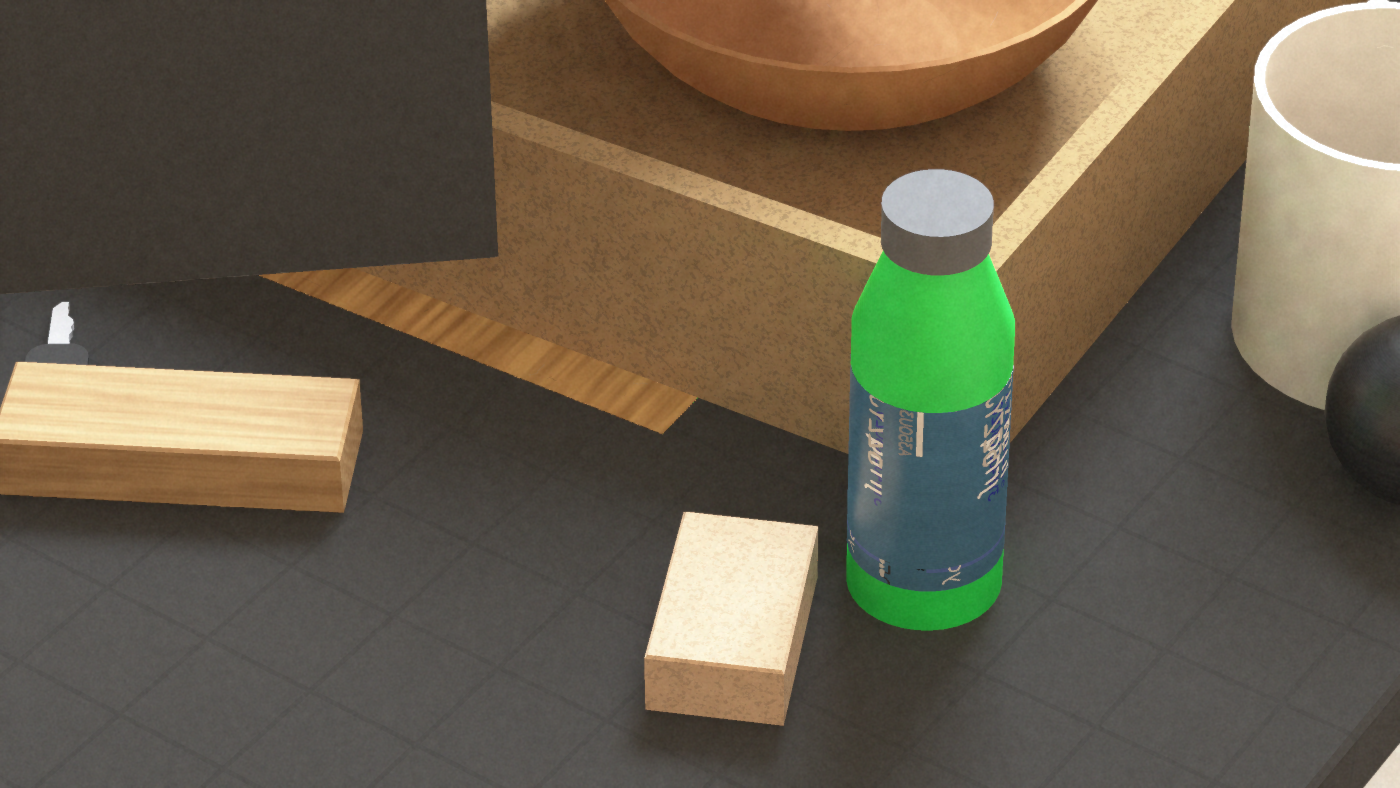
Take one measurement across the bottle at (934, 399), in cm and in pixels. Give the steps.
Physical size ≈ 4.4 cm
Edge pixels: (850, 397), (1011, 402)
Size in pixels = √((1011 − 850)² + (402 − 397)²) = 161 px
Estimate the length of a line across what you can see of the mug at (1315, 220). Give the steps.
Physical size ≈ 11.8 cm
Edge pixels: (1315, 13), (1315, 406)
Size in pixels = 406 − 13 = 393 px
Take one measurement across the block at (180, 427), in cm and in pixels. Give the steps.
Physical size ≈ 4.1 cm
Edge pixels: (177, 503), (184, 370)
Size in pixels = √((184 − 177)² + (503 − 370)²) = 133 px
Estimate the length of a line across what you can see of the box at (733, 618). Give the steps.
Physical size ≈ 4.1 cm
Edge pixels: (660, 601), (803, 634)
Size in pixels = √((803 − 660)² + (634 − 601)²) = 147 px
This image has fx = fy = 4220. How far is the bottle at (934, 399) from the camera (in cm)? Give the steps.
Depth = focal length × physical size / size in pixels = 4220 × 4.4 / 161 = 115.3 cm
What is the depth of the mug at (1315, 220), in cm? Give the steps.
Depth = focal length × physical size / size in pixels = 4220 × 11.8 / 393 = 126.7 cm
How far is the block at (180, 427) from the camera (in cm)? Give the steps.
Depth = focal length × physical size / size in pixels = 4220 × 4.1 / 133 = 130.1 cm
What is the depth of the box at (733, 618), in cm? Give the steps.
Depth = focal length × physical size / size in pixels = 4220 × 4.1 / 147 = 117.7 cm
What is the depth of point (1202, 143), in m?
1.324
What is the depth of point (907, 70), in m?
1.308
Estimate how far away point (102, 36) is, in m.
1.054
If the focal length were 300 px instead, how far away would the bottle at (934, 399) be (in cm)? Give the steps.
Depth = focal length × physical size / size in pixels = 300 × 4.4 / 161 = 8.2 cm
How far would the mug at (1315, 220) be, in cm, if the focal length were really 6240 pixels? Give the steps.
Depth = focal length × physical size / size in pixels = 6240 × 11.8 / 393 = 187.4 cm
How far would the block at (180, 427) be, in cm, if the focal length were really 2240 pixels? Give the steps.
Depth = focal length × physical size / size in pixels = 2240 × 4.1 / 133 = 69.1 cm
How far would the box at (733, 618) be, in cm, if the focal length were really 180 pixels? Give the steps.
Depth = focal length × physical size / size in pixels = 180 × 4.1 / 147 = 5.0 cm
